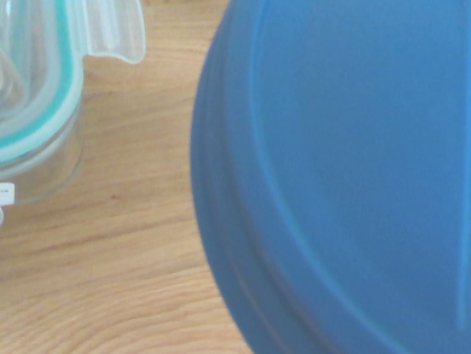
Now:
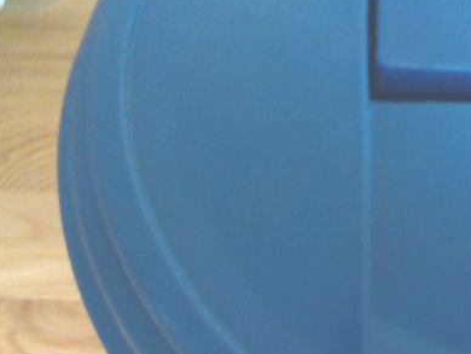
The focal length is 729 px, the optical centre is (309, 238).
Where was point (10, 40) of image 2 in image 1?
[29, 237]
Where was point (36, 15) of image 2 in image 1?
[50, 201]
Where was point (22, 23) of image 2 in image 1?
[37, 215]
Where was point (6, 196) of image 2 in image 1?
out of view
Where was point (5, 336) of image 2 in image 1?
out of view
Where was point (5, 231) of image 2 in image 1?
out of view
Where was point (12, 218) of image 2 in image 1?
out of view
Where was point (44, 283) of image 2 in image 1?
out of view
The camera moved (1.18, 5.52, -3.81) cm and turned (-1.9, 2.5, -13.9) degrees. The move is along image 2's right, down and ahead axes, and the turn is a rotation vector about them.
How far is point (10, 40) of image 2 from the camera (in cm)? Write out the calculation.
Match in image 1: (29, 237)
Lens distortion: small
Without the rotation = (29, 237) rotated by (1.9, -2.5, 13.9) degrees = (3, 140)
Shift in y = 140 - 40 = 100 px
Pixels from centre = 140 - 238 = -98 px
Depth = (focal length × move down - pixels from centre × move ahead) / shift = (729 × 5.52 - (-98) × (-3.81)) / 100 = (4024.08 - 373.38) / 100 = 3650.7 / 100 = 36.5 cm
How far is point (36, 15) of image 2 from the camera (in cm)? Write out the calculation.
Match in image 1: (50, 201)
Lens distortion: small
Without the rotation = (50, 201) rotated by (1.9, -2.5, 13.9) degrees = (33, 110)
Shift in y = 110 - 15 = 95 px
Pixels from centre = 110 - 238 = -128 px
Depth = (focal length × move down - pixels from centre × move ahead) / shift = (729 × 5.52 - (-128) × (-3.81)) / 95 = (4024.08 - 487.68) / 95 = 3536.4 / 95 = 37.2 cm
